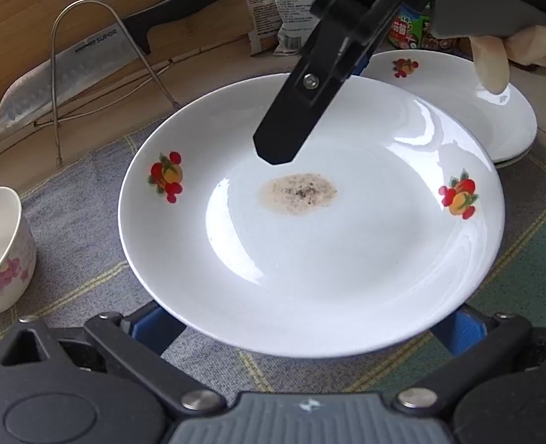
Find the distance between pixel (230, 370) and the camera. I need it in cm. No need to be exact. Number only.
20
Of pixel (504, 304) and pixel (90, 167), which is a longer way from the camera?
pixel (90, 167)
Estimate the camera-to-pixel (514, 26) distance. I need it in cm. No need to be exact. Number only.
13
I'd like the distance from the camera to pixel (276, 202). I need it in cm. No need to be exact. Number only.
18
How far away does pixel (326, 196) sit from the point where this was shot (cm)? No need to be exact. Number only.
18
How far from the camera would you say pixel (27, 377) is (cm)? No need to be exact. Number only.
6
